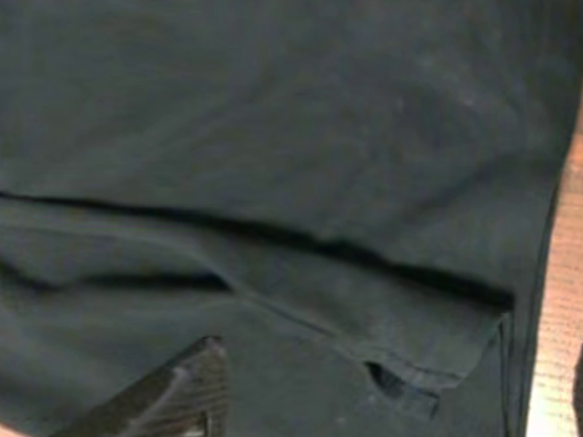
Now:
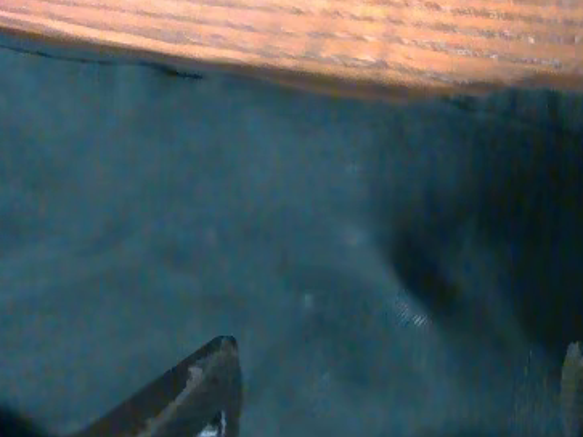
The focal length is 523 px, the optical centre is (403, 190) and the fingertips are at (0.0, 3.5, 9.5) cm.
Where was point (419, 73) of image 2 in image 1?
out of view
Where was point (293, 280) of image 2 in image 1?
[390, 94]
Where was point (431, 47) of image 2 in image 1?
out of view
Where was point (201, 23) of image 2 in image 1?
out of view
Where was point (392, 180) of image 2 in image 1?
[450, 27]
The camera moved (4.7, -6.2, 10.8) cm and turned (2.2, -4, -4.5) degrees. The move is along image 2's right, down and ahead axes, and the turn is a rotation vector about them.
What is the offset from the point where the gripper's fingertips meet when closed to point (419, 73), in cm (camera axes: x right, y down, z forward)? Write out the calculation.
Match in image 1: out of view, so can't triangulate
Depth by eye ≈ 14.4 cm
Right of the camera = (x − centre x) × depth ÷ focal length = (419 − 403) × 14.4 ÷ 523 = 0.4 cm
Down from the camera = (y − centre y) × depth ÷ focal length = (73 − 190) × 14.4 ÷ 523 = -3.2 cm
Offset = (right, down, depth) − fingertips = (0.4, -3.2, 14.4) − (0.0, 3.5, 9.5) = (0.4, -6.7, 4.9) cm
Would the fingertips close on that exact spot? no
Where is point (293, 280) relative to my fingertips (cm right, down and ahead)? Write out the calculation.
Match in image 1: (390, 94)
Lens distortion: small
Without the rotation = (390, 94) rotated by (-2.2, 4, 4.5) degrees = (433, 115)
Disparity in y = 115 − 280 = -165 px
Pixels from centre = 115 − 190 = -75 px
Depth = (focal length × move down − pixels from centre × move ahead) ÷ disparity = (523 × (-6.2) − (-75) × 10.8) ÷ (-165) = (-3242.6 − (-810)) ÷ (-165) = -2432.6 ÷ (-165) = 14.7 cm
Right of the camera = (x − centre x) × depth ÷ focal length = (293 − 403) × 14.7 ÷ 523 = -3.1 cm
Down from the camera = (y − centre y) × depth ÷ focal length = (280 − 190) × 14.7 ÷ 523 = 2.5 cm
Offset = (right, down, depth) − fingertips = (-3.1, 2.5, 14.7) − (0.0, 3.5, 9.5) = (-3.1, -1.0, 5.2) cm
Would the fingertips close on that exact spot? no
